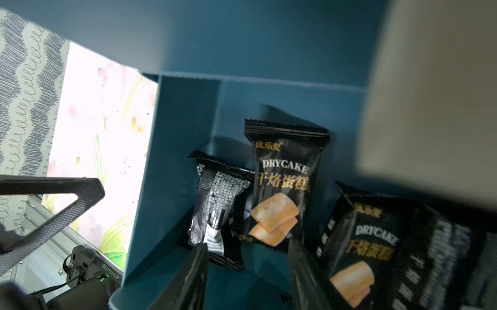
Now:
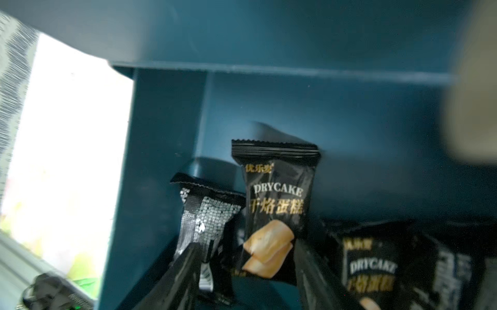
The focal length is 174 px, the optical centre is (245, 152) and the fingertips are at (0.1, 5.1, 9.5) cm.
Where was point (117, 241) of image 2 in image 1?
[143, 209]
